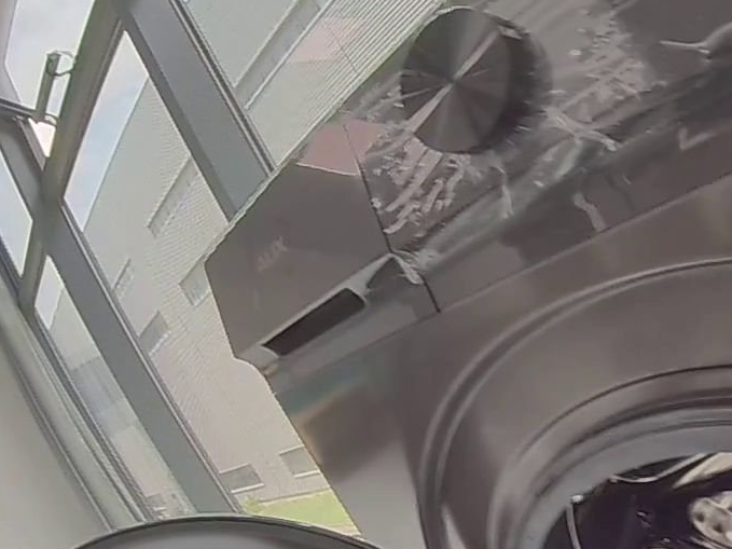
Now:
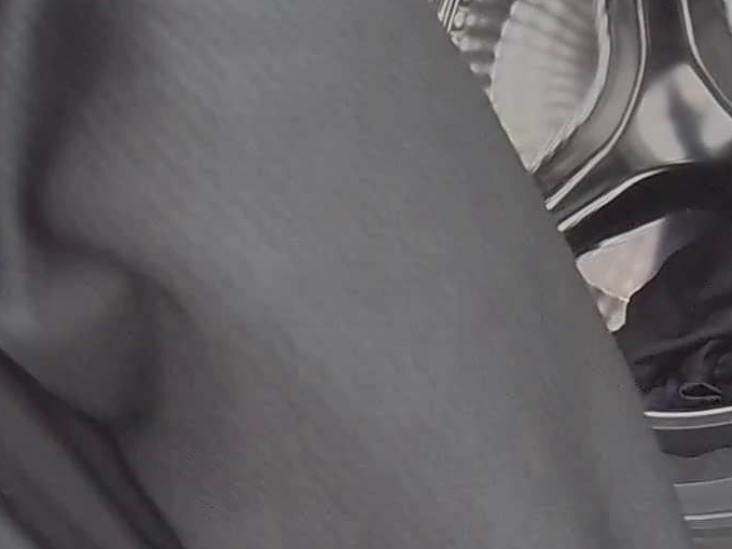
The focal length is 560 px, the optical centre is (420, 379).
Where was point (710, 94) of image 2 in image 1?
out of view
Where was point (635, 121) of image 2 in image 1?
out of view
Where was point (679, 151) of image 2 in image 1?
out of view
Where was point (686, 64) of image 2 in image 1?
out of view
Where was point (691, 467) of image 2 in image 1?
out of view
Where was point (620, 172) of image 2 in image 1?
out of view
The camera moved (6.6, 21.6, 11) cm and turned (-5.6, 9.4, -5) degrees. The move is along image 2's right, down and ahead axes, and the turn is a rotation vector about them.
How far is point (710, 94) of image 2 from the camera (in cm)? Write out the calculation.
In image 1: out of view, so can't triangulate
Estimated depth ≈ 37.6 cm
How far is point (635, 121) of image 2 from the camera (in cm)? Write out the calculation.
In image 1: out of view, so can't triangulate
Estimated depth ≈ 41.8 cm
